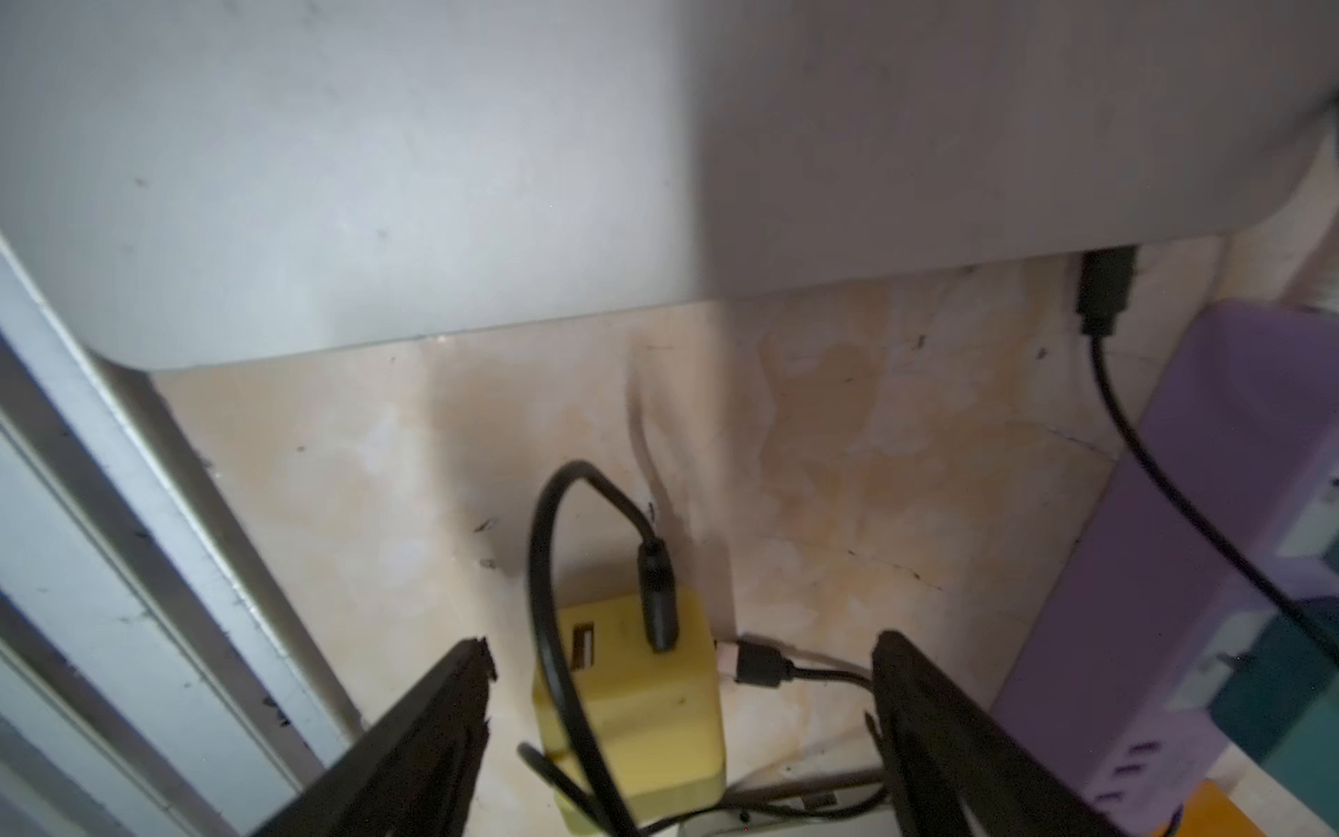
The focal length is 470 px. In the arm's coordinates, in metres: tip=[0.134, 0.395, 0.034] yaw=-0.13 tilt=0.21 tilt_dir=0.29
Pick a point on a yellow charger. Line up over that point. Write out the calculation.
Yellow charger: at (639, 709)
Where the gripper would land: (674, 668)
Offset right in the image ≈ -0.008 m
Offset up in the image ≈ -0.007 m
Image right, in the arm's axes = (cos(yaw), sin(yaw)) = (cos(-0.13), sin(-0.13)) = (0.992, -0.130)
Image up, in the arm's axes = (-sin(yaw), cos(yaw)) = (0.130, 0.992)
Move = offset right × image right + offset up × image up = -0.008 × (0.992, -0.130) + (-0.007) × (0.130, 0.992) = (-0.009, -0.006) m
Target = tip + move = (0.134, 0.395) + (-0.009, -0.006) = (0.125, 0.389) m
Distance to move = √((-0.009)² + (-0.006)²) = 0.011 m
Lined up before the move (within 0.02 m)? 0.011 < 0.02, so yes
